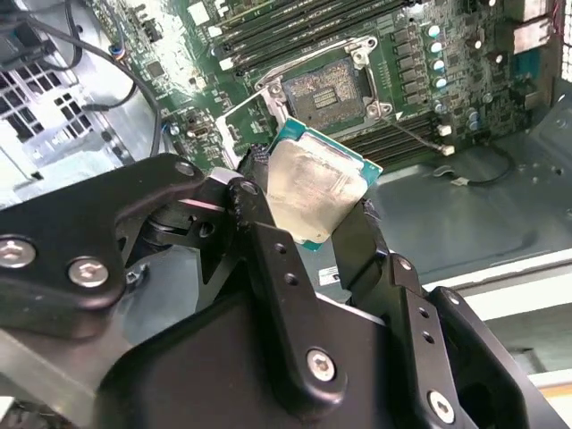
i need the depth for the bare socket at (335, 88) 0.290m
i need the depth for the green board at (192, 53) 0.280m
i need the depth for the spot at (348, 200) 0.149m
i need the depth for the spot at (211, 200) 0.108m
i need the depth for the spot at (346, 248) 0.143m
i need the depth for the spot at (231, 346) 0.065m
